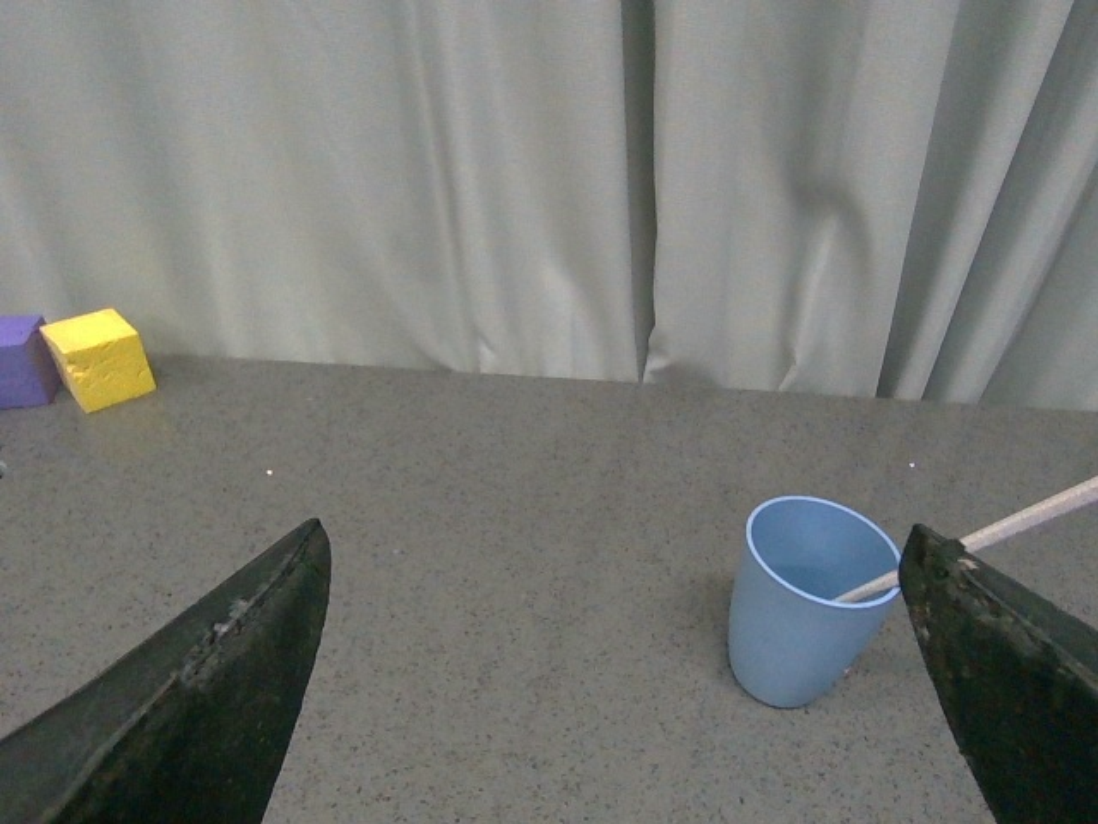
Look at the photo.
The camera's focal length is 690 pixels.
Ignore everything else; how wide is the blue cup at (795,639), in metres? 0.073 metres.
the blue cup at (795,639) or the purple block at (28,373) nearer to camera The blue cup.
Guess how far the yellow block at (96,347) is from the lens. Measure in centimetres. 57.0 centimetres.
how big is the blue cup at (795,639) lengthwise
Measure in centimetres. 11.5 centimetres.
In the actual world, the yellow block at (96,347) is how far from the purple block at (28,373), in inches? 2.6 inches.
